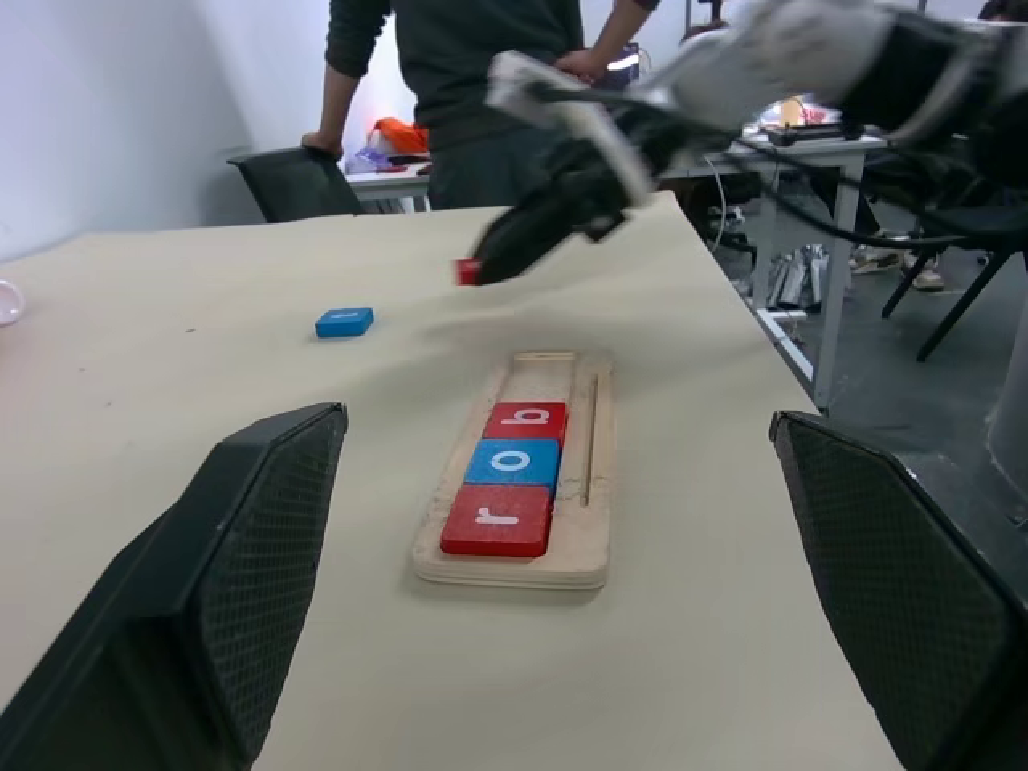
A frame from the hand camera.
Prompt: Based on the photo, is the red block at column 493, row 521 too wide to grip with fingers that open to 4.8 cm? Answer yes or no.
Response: no

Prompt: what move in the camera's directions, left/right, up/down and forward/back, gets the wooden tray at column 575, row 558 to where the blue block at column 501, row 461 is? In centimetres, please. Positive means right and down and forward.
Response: -2.2, -2.3, 4.1

